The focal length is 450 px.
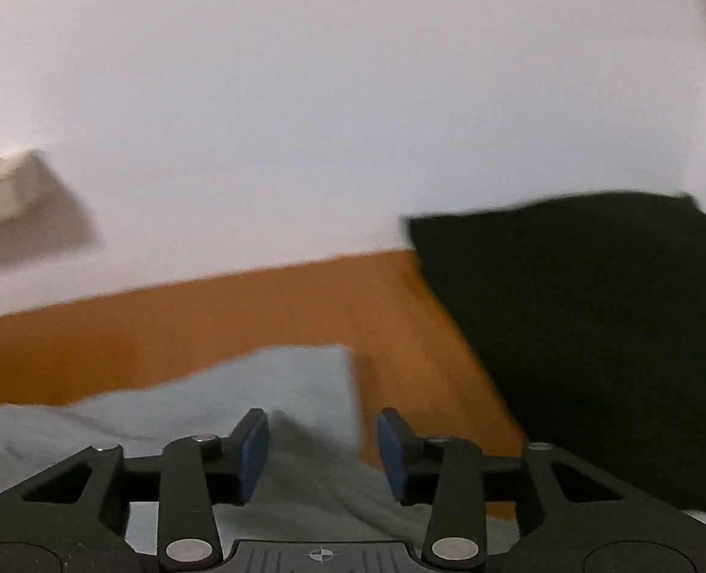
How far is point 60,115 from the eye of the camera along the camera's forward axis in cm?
21.0

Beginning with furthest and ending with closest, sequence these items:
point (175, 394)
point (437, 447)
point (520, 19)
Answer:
1. point (520, 19)
2. point (175, 394)
3. point (437, 447)

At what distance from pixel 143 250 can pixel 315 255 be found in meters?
0.117

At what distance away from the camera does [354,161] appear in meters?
0.281

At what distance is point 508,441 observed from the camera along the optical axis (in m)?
0.197

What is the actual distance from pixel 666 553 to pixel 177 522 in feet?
0.253

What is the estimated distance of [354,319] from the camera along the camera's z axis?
270 millimetres

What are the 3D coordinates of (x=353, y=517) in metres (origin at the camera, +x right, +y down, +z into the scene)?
(0.001, 0.080, 0.144)

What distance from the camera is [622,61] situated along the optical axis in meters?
0.278

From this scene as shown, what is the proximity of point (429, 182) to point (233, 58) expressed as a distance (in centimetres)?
15.2

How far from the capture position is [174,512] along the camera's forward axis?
6.4cm

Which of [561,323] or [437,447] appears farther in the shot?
[561,323]

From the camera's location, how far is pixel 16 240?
0.241 meters

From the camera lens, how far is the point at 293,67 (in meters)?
0.238

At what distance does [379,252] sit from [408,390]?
125 mm

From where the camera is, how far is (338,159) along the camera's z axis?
278 mm

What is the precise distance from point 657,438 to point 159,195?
1.002 ft

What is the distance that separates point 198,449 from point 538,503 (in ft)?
0.228

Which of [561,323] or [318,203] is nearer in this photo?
[561,323]

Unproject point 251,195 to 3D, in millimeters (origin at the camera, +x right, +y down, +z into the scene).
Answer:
(-63, -58, 277)

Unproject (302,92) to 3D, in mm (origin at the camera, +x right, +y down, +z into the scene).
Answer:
(-28, -114, 249)

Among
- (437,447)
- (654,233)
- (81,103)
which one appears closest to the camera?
(437,447)

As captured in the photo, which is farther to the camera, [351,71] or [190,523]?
[351,71]
